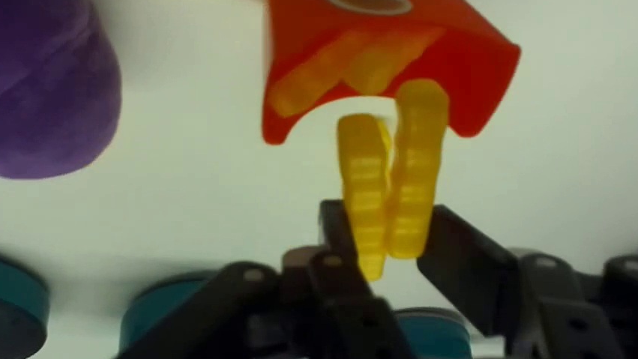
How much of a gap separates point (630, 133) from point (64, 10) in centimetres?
30.1

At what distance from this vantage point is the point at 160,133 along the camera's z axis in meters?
0.259

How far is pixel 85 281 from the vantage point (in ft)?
1.159

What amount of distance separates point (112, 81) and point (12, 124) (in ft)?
0.122

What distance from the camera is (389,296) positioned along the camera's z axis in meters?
0.446

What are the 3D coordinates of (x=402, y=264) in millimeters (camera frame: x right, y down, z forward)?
(60, 62, 406)

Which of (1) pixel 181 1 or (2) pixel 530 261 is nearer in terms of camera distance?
(2) pixel 530 261

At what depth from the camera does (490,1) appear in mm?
233

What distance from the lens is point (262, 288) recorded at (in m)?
0.115

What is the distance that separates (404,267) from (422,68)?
256 mm

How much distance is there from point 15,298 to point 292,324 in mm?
254

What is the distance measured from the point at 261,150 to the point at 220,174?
0.090 feet

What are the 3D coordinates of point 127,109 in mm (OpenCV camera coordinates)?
(-87, -32, 243)

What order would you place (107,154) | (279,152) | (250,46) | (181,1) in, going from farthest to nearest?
1. (279,152)
2. (107,154)
3. (250,46)
4. (181,1)

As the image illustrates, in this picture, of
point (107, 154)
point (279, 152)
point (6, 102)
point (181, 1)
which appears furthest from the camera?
point (279, 152)

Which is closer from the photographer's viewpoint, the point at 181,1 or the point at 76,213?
the point at 181,1

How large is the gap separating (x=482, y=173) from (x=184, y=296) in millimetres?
202

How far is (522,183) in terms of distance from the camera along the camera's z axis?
0.345m

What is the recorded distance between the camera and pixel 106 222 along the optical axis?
0.308m

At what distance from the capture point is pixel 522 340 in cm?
9.6

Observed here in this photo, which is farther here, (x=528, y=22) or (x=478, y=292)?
(x=528, y=22)

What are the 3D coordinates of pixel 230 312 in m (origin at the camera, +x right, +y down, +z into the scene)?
(-0.017, 0.026, 0.106)

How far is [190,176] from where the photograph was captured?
288 millimetres
